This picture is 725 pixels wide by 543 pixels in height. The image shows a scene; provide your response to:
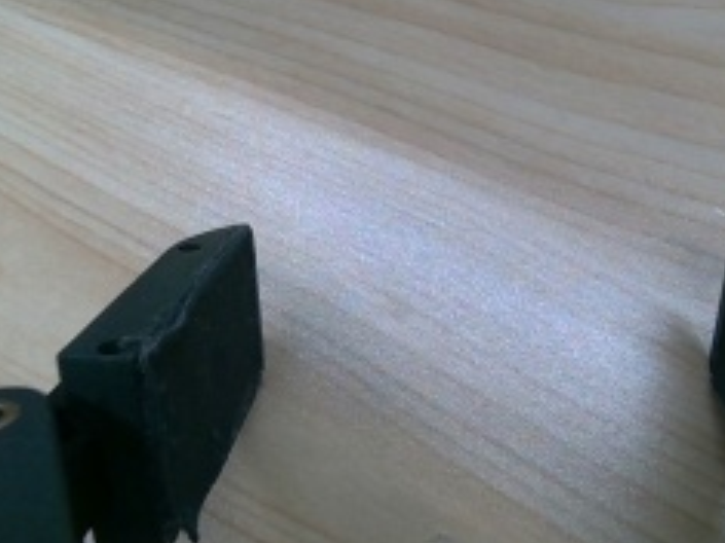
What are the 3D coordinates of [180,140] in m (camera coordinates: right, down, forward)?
(-0.034, -0.025, 0.130)

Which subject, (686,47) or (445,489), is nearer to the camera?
(445,489)

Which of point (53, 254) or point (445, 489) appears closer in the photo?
point (445, 489)

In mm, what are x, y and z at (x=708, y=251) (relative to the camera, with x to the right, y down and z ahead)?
(60, -3, 110)

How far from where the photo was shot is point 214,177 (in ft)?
0.411

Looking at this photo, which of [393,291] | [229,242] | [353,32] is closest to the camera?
[229,242]

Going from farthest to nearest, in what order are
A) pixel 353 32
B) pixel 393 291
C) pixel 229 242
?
1. pixel 353 32
2. pixel 393 291
3. pixel 229 242

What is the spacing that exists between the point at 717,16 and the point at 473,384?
0.096 metres

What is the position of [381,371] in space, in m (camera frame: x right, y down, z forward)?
(0.003, 0.016, 0.106)

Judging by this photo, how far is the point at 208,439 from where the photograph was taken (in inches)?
3.10

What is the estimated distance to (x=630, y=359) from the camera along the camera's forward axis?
103 mm

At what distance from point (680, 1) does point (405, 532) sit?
0.120 meters

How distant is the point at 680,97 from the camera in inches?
4.90

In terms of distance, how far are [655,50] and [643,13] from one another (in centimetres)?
1.1

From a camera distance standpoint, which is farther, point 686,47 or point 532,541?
point 686,47

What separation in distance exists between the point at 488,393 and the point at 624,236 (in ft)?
0.122

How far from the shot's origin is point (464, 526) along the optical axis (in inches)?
3.73

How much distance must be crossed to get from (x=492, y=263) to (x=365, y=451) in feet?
0.122

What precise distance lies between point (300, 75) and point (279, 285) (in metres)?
0.046

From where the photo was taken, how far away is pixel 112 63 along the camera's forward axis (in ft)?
0.458

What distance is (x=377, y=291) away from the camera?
0.112 metres

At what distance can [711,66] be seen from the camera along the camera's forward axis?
12.7 cm

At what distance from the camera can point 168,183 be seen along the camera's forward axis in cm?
12.6
